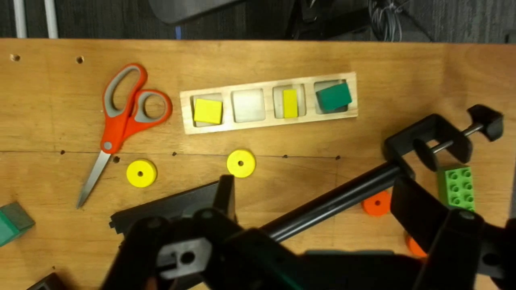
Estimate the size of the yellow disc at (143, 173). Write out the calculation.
True size ≈ 3.9 cm
Opposite edges: (126, 173), (156, 173)
Size in pixels = 156 - 126 = 30 px
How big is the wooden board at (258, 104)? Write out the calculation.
True size ≈ 21.4 cm
Opposite edges: (182, 113), (357, 94)
Size in pixels = √((357 - 182)² + (113 - 94)²) = 176 px
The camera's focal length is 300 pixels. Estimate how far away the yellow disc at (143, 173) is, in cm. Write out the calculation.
Distance from the camera = focal length × true size / size in pixels = 300 × 3.9 / 30 = 39.0 cm
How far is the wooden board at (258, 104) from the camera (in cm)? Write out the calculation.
Distance from the camera = focal length × true size / size in pixels = 300 × 21.4 / 176 = 36.5 cm
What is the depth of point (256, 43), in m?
0.362
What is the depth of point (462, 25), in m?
1.197
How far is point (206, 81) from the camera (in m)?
0.370
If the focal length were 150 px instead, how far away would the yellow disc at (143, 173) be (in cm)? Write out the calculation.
Distance from the camera = focal length × true size / size in pixels = 150 × 3.9 / 30 = 19.5 cm
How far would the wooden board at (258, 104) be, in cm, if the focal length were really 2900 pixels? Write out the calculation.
Distance from the camera = focal length × true size / size in pixels = 2900 × 21.4 / 176 = 352.6 cm
